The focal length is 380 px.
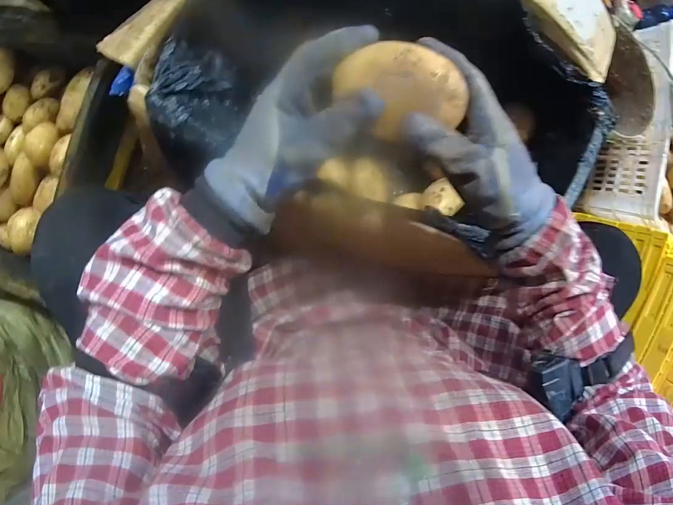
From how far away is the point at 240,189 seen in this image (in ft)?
0.82

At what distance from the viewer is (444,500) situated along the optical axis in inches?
5.85

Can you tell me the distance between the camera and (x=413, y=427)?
7.27 inches

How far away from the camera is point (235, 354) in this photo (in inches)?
13.05

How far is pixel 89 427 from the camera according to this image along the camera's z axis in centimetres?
18.9

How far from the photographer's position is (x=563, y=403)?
0.25m

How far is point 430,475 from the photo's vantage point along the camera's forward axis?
0.16 metres

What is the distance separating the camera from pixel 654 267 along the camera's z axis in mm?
441
